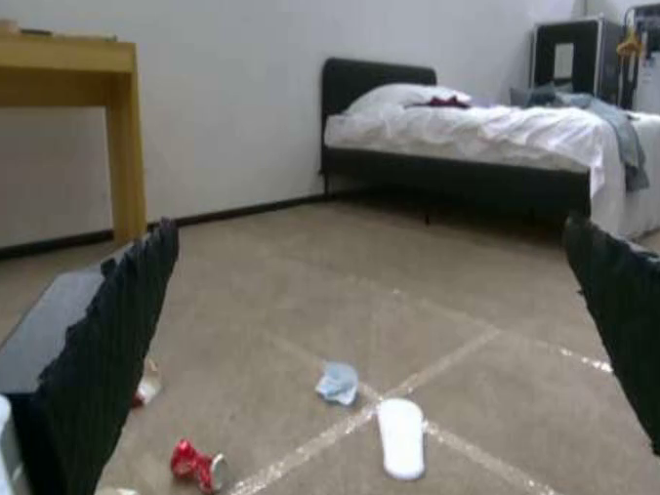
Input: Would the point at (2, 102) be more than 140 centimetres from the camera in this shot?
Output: yes
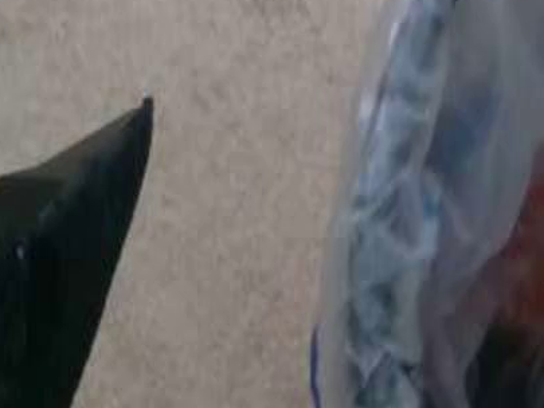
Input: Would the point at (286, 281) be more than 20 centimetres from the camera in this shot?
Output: yes
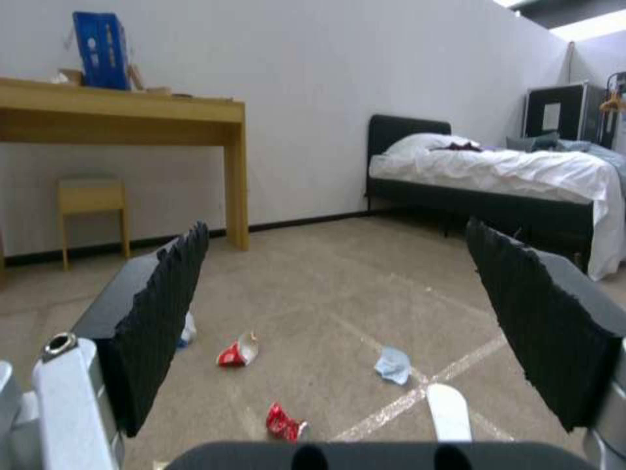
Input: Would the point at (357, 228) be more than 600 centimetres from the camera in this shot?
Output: no
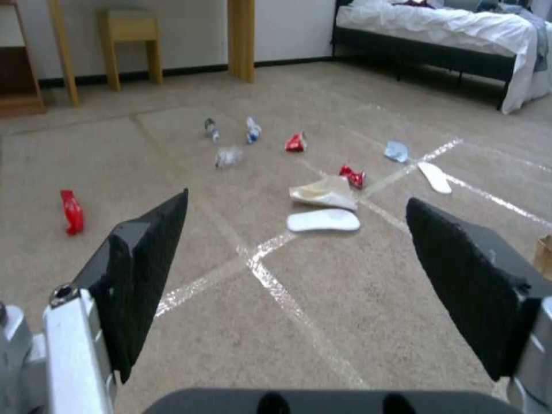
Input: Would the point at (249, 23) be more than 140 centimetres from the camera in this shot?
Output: yes
